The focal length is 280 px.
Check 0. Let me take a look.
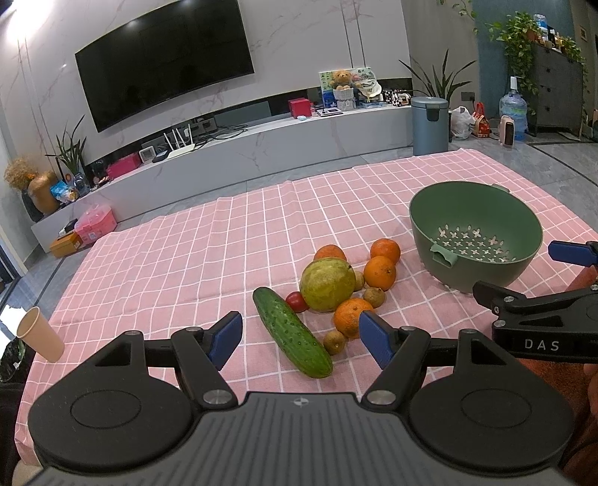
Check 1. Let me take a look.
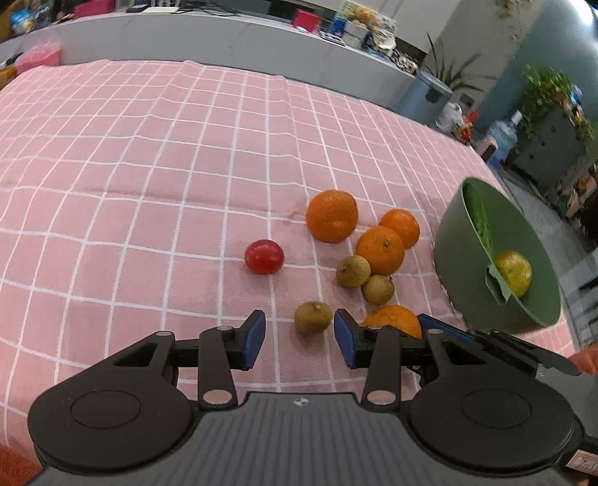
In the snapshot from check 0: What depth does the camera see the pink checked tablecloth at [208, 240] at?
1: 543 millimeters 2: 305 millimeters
1: 543 millimeters
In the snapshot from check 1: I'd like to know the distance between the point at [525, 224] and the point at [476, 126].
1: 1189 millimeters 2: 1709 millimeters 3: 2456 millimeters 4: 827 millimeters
3: 2456 millimeters
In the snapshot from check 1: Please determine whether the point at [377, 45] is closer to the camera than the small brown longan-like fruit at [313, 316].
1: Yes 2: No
2: No
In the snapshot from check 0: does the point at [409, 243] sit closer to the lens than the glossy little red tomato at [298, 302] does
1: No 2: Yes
1: No
